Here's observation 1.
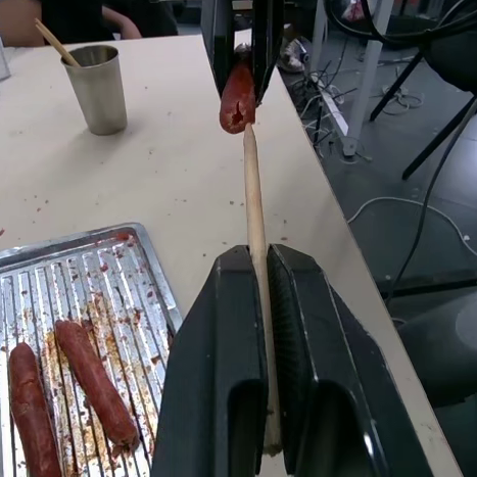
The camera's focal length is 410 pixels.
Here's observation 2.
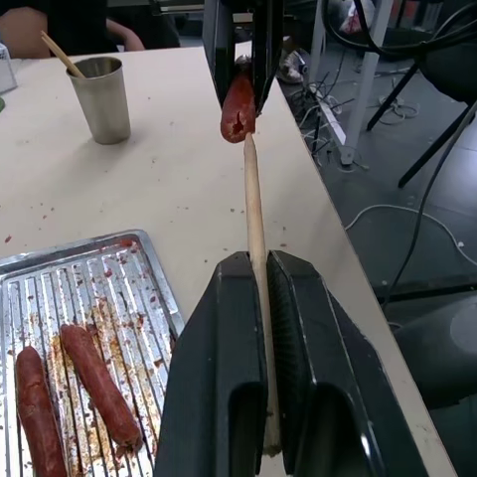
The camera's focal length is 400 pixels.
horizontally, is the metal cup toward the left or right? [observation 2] left
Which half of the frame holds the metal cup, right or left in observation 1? left
